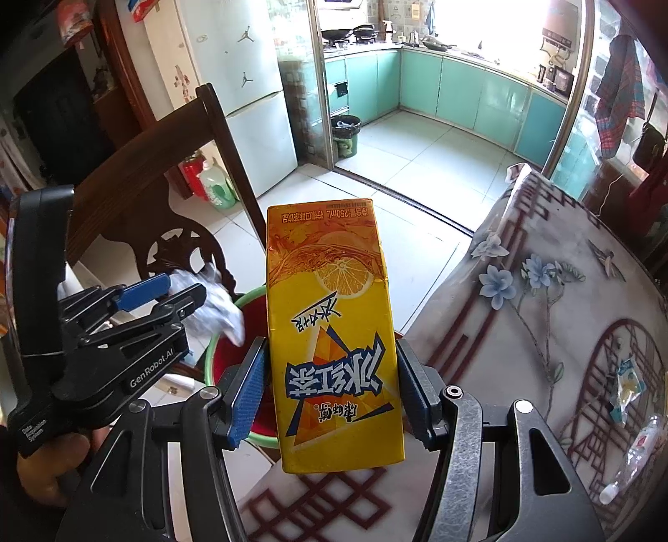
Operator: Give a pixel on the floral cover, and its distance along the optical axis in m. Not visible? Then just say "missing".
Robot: (542, 292), 0.271 m
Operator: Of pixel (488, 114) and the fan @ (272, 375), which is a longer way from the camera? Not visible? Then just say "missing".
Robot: missing
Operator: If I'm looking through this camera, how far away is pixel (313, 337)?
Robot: about 0.109 m
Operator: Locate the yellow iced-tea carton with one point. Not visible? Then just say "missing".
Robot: (334, 333)
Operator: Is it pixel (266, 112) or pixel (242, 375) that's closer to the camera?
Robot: pixel (242, 375)
